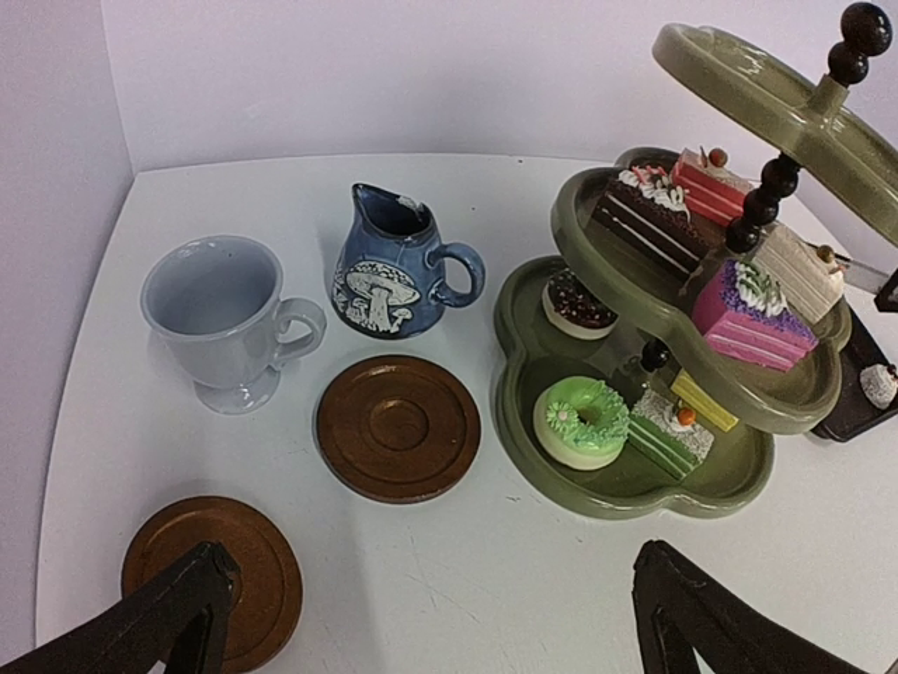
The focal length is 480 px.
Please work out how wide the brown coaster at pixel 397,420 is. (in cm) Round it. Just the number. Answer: 11
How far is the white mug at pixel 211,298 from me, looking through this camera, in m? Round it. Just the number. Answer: 0.29
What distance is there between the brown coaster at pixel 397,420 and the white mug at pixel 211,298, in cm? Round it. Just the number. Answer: 15
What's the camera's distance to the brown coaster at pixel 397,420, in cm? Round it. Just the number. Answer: 32
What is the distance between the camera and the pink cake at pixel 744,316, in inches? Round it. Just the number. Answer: 8
